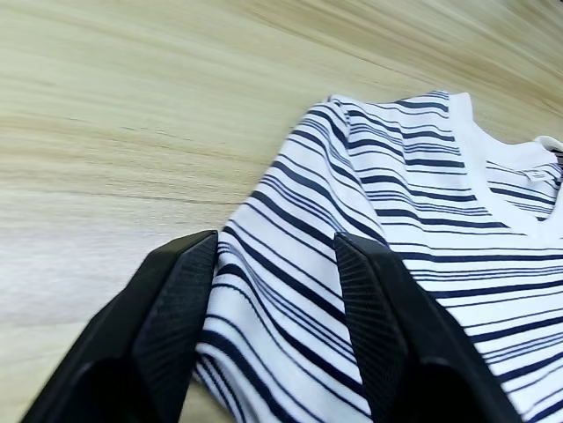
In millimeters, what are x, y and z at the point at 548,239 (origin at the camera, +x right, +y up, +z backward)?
(184, -9, -183)

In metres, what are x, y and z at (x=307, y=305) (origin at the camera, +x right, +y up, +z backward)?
(0.009, -0.030, -0.100)

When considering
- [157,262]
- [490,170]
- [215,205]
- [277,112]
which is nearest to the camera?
[157,262]

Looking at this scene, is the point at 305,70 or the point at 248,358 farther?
the point at 305,70

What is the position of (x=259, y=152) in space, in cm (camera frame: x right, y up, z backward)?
(-1.2, 3.7, -13.3)

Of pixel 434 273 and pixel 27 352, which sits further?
pixel 434 273

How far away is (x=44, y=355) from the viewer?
0.257 feet

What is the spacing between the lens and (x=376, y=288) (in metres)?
0.06

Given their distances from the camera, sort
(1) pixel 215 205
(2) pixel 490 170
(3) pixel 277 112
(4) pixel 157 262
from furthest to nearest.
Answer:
(2) pixel 490 170
(3) pixel 277 112
(1) pixel 215 205
(4) pixel 157 262

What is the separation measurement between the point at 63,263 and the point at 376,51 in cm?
24.6

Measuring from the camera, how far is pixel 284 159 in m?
0.13

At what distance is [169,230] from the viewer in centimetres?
10.4

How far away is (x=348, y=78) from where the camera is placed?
187mm

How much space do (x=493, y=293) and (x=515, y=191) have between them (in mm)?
93

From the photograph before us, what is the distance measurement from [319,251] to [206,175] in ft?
0.20

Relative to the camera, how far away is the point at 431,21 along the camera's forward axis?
26.8cm

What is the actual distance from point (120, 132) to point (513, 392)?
0.682 ft

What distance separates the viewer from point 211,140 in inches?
4.93

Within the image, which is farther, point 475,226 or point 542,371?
point 475,226

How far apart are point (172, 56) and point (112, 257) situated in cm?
10.6

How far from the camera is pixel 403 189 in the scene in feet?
0.50

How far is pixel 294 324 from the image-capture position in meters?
0.10
